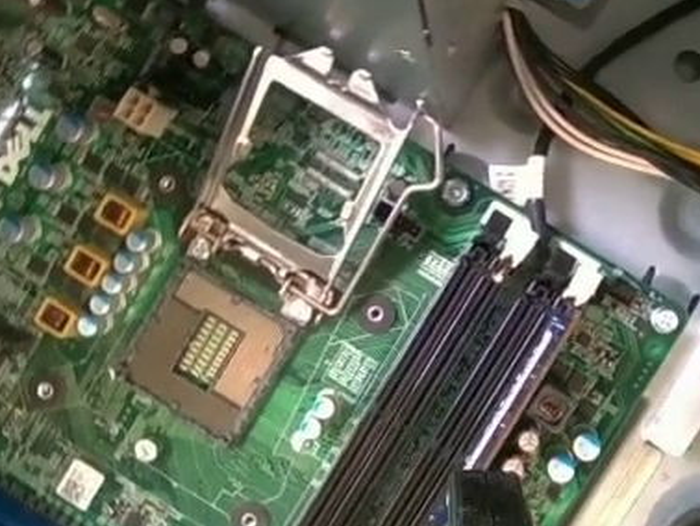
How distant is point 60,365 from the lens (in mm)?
237

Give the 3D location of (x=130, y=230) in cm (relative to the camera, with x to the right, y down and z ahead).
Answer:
(-6.5, -1.0, 22.8)

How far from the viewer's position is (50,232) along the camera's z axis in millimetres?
237

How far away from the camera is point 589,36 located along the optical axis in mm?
218

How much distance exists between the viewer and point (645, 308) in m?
0.21

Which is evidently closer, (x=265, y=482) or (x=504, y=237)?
(x=504, y=237)

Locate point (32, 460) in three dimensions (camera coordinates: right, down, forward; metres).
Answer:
(-0.098, 0.062, 0.240)

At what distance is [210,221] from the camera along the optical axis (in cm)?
22.3

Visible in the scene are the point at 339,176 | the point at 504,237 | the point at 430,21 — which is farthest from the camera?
the point at 339,176

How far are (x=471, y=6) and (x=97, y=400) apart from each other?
0.17 meters

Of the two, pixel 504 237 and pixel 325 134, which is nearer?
pixel 504 237

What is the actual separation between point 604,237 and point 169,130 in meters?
0.14

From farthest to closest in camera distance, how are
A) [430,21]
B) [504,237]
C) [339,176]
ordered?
1. [339,176]
2. [504,237]
3. [430,21]

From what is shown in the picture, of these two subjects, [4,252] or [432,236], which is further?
[4,252]

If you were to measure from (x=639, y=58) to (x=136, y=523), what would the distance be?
21.1 cm

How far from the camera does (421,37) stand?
0.428 feet

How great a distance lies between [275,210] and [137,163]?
0.04 meters

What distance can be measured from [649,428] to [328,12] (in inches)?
6.04

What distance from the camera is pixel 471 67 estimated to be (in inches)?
7.75

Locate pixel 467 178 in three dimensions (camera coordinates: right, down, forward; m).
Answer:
(0.035, -0.025, 0.216)

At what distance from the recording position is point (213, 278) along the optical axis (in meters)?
0.22

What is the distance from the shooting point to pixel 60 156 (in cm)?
23.6

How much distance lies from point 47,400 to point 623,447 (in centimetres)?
18.0
